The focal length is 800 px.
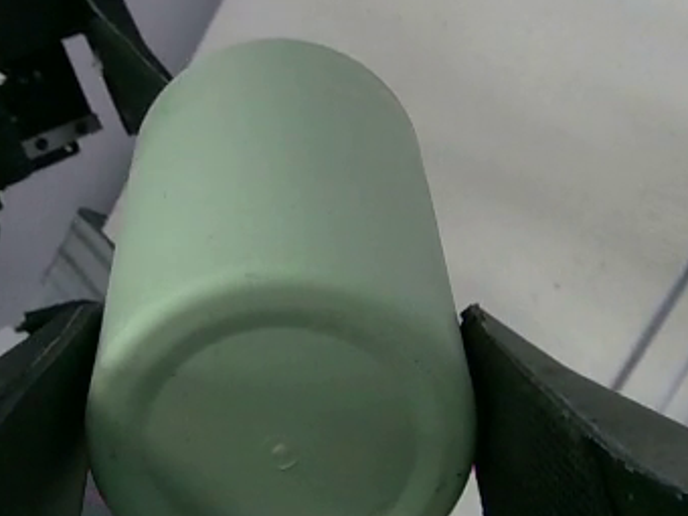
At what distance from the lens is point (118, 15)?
1.060 feet

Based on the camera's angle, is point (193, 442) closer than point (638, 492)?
No

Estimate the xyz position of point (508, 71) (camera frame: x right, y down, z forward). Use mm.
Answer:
(114, -131, 557)

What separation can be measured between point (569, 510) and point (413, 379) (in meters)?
0.033

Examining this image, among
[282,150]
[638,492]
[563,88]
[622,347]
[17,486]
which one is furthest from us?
[563,88]

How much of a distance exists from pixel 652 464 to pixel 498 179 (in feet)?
1.570

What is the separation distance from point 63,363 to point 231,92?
0.081 m

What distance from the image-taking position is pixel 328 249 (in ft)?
0.382

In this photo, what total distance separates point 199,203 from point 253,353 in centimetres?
3.0

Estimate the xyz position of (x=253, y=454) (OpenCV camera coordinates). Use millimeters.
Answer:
(-14, 29, 120)

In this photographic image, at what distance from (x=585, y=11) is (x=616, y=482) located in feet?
1.670

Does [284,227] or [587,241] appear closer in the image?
[284,227]

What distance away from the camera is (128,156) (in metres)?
0.871

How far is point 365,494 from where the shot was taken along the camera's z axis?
12.4 cm

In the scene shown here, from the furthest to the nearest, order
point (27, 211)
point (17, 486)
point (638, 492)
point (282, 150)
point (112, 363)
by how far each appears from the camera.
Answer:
point (27, 211), point (282, 150), point (112, 363), point (17, 486), point (638, 492)

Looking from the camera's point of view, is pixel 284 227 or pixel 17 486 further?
pixel 284 227

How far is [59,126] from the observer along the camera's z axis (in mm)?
338

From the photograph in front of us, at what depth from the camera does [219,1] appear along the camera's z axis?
0.849 meters

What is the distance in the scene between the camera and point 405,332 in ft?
0.374

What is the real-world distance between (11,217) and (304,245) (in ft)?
2.587

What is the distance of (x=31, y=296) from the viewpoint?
0.878m

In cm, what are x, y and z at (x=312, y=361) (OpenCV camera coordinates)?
(-0.5, 1.4, 11.4)

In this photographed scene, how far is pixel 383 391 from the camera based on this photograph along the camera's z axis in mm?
117
